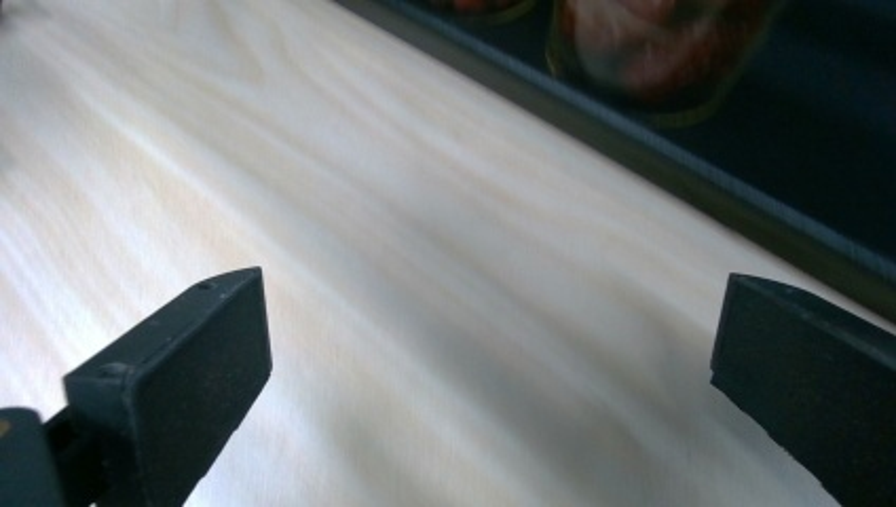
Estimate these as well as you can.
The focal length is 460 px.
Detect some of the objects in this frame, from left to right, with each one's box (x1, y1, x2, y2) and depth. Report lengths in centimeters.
1. black tray: [336, 0, 896, 321]; 14.1 cm
2. clear container of red food: [547, 0, 782, 127]; 13.7 cm

